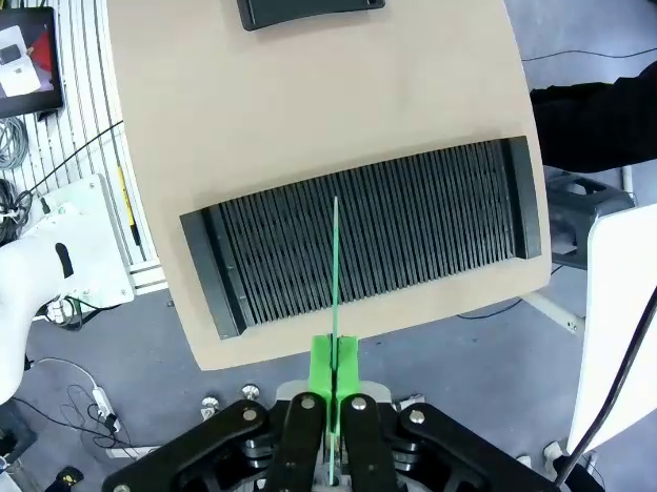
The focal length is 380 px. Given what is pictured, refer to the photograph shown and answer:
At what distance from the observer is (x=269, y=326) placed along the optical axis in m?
0.54

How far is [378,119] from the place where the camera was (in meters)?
0.49

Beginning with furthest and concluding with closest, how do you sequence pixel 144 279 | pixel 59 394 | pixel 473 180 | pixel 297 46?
pixel 59 394
pixel 144 279
pixel 473 180
pixel 297 46

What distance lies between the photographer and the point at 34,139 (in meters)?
0.57

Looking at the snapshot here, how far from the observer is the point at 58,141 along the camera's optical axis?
1.896 feet

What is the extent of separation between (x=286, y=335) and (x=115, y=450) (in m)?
1.76

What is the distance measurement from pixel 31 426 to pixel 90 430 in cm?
51.9

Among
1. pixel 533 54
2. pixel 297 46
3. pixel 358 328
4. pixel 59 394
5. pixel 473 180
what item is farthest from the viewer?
pixel 59 394

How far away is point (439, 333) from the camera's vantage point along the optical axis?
5.090ft

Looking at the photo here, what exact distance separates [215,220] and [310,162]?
5.82 inches

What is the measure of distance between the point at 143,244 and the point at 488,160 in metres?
0.59

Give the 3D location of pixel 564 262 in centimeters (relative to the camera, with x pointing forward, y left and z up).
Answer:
(126.3, -91.7, -5.7)

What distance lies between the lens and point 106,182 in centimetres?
60.4

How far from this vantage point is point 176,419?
5.071 feet

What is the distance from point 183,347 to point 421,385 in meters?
1.06

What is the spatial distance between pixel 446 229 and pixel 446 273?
6.5 centimetres

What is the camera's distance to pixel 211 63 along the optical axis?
1.504 ft

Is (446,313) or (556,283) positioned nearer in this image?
(446,313)

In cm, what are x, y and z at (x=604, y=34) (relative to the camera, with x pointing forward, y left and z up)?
(128.1, -136.5, 106.3)

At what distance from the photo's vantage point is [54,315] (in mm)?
588

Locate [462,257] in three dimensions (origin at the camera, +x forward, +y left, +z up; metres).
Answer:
(0.519, -0.193, -0.015)

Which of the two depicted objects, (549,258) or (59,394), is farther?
(59,394)

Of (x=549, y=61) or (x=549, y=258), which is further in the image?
(x=549, y=61)
